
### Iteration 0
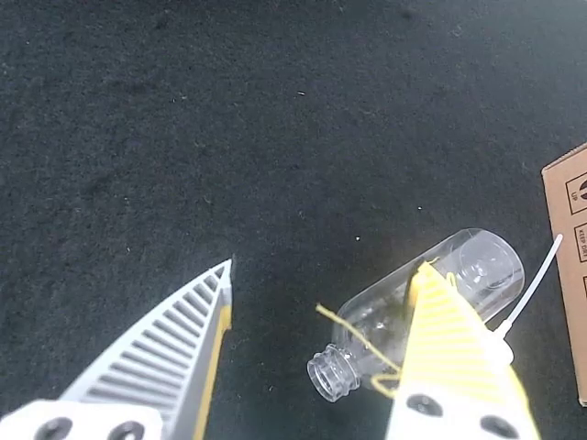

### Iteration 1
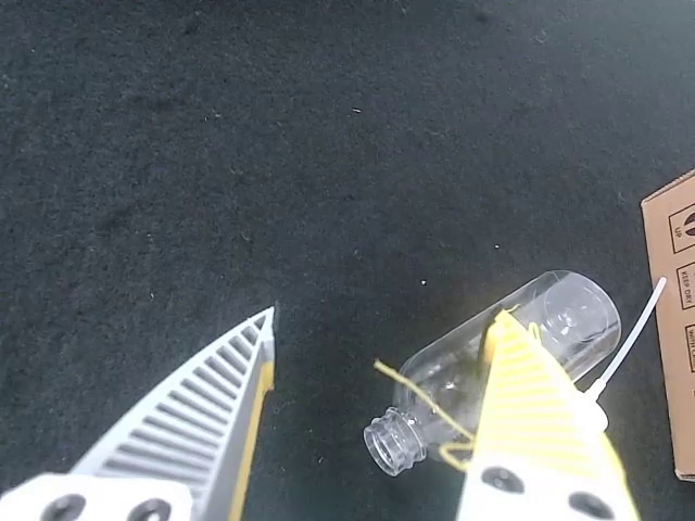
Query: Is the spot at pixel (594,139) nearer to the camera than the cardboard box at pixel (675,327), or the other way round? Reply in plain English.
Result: The cardboard box at pixel (675,327).
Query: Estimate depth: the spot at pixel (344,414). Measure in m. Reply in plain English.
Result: It's about 0.185 m away.
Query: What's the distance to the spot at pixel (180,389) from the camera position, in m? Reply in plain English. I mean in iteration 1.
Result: Somewhere near 0.100 m.
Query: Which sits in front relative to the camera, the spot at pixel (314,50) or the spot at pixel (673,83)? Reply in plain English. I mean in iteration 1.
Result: The spot at pixel (314,50).
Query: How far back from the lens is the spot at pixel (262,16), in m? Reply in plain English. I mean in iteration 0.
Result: 0.263 m or so.
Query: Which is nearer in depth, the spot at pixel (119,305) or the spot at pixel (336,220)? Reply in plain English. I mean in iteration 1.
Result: The spot at pixel (119,305), by the look of it.
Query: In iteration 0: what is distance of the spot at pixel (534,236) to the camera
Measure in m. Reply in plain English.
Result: Depth: 0.251 m.
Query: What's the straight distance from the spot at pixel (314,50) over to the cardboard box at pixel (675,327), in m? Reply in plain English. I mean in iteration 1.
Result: Looks like 0.224 m.
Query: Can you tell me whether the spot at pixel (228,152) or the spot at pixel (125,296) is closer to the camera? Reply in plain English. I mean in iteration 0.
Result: Looks like the spot at pixel (125,296).
